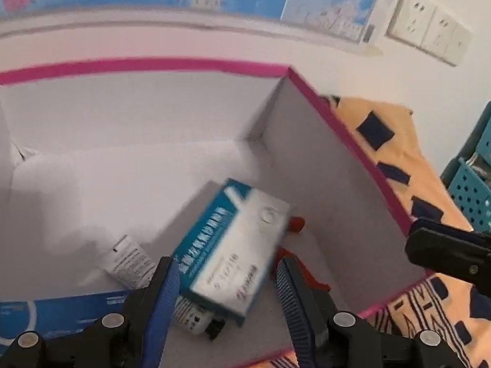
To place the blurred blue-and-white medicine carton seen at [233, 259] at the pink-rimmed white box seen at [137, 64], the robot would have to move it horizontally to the left in the image.
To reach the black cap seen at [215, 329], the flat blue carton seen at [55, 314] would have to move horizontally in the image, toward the right.
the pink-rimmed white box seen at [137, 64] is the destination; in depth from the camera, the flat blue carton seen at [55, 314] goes farther
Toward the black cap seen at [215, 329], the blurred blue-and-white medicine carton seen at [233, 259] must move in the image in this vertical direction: down.
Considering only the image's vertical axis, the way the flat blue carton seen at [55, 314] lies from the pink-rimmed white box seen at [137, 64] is down.
